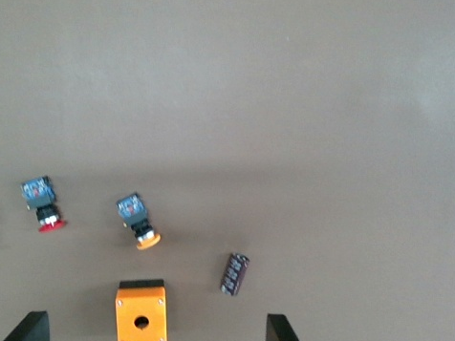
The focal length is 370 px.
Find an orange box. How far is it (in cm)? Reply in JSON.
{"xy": [141, 297], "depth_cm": 53.6}
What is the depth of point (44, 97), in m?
0.53
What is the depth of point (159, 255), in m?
0.59
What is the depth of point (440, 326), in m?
0.66
